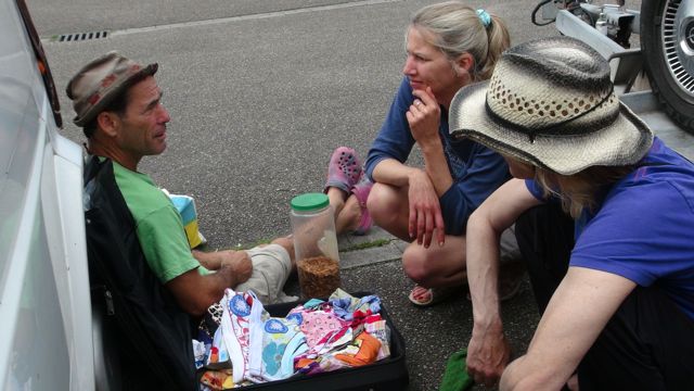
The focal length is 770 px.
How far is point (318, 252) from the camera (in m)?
2.910
